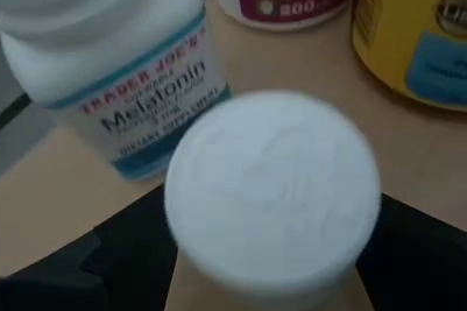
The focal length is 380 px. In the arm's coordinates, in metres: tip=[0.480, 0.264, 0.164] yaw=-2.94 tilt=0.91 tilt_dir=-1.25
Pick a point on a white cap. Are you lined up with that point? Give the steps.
White cap: at (273, 183)
Spot straight below the gripper: (262, 199)
Gap right in the image ≈ 0.005 m
Gap up in the image ≈ -0.012 m (measured parallel to the ground, though from here the point appears above the landing spot)
Image right, in the arm's axes = (cos(yaw), sin(yaw)) = (cos(-2.94), sin(-2.94)) = (-0.980, -0.200)
Image up, in the arm's axes = (-sin(yaw), cos(yaw)) = (0.200, -0.980)
Move = gap right × image right + gap up × image up = 0.005 × (-0.980, -0.200) + (-0.012) × (0.200, -0.980) = (-0.007, 0.011) m
New position = tip + move = (0.480, 0.264) + (-0.007, 0.011) = (0.473, 0.275) m
Distance to move = √((-0.007)² + 0.011²) = 0.013 m
Lined up (within 0.02 m)? 0.013 < 0.02, so yes
